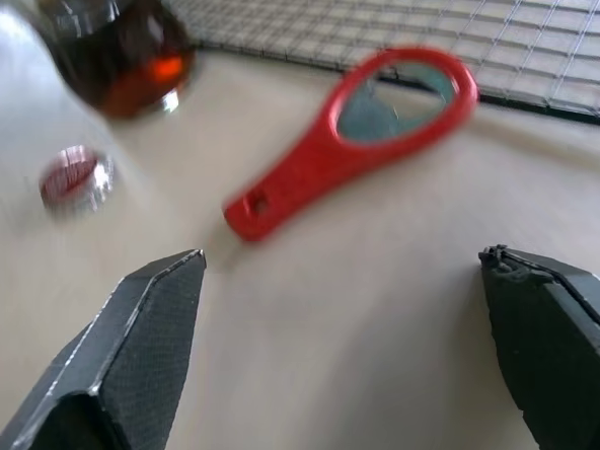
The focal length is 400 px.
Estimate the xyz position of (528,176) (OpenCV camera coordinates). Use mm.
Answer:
(65, -14, 112)

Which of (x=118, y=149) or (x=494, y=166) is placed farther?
(x=118, y=149)

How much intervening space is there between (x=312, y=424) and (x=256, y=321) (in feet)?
0.101

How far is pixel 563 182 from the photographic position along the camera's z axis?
0.108 meters

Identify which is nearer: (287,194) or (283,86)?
(287,194)

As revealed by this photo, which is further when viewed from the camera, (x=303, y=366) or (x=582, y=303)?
(x=303, y=366)

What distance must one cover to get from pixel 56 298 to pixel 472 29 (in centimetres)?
18.1

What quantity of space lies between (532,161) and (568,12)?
0.070 m

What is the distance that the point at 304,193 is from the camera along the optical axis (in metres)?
0.126

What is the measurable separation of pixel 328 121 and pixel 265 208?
0.121 feet

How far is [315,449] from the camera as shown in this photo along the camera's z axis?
0.303ft

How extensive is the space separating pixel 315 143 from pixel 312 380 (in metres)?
0.074

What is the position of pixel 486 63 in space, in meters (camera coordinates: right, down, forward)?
(0.065, -0.056, 0.137)

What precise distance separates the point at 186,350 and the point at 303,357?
0.102 feet

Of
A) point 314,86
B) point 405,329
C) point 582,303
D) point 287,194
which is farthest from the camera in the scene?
point 314,86

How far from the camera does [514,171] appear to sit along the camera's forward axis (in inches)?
4.50

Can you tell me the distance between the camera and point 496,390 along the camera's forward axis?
8.9 cm

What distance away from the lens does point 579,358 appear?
0.062m

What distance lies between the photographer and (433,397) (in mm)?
91

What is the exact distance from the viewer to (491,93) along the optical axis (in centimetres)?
12.9

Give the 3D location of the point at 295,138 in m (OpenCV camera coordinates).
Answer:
(-0.002, -0.032, 0.147)

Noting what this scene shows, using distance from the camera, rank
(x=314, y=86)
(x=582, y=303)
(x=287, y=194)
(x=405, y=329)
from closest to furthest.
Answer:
(x=582, y=303), (x=405, y=329), (x=287, y=194), (x=314, y=86)

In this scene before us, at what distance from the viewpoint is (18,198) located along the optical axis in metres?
0.181
